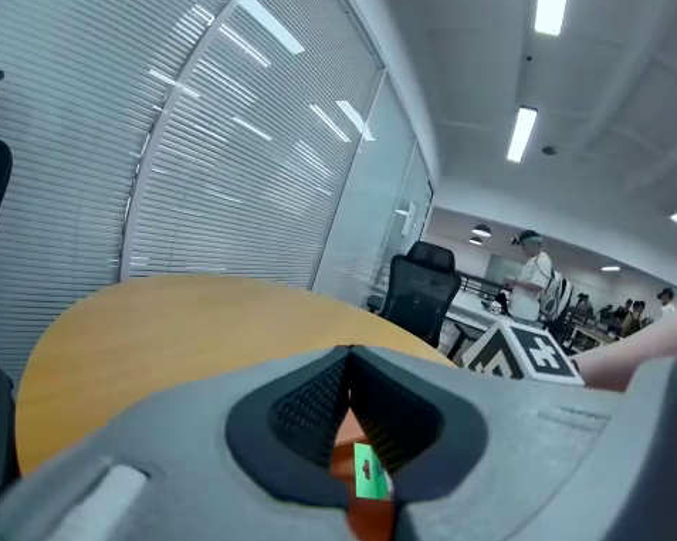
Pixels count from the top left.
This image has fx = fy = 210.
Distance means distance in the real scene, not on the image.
[request] What distance separates the point at <293, 212> from the point at <510, 124>? No need to be exact. Write numbers in words.
[reply] twelve feet
[request] Under 20 feet from the camera, the point at <481, 212>? True or false?
[reply] true
[request] What is the distance between the point at <354, 67> and the point at <283, 340>, measured point to point? No need to be exact. Write numbers in words.
[reply] five feet
[request] Measure how far the point at <481, 212> and the point at <408, 320> are from each other. No need to be exact. Write numbers in words.
[reply] twelve feet
[request] What's the range from the camera to the point at <408, 320>? No need to be exact. Write numbers in words.
[reply] five feet
[request] How far into the scene is the point at <510, 124>, counting from the camera? No need to be exact. Write numbers in words.
[reply] seven feet
[request] Which is closest to the camera between the point at <354, 67> and the point at <480, 149>?
[reply] the point at <354, 67>
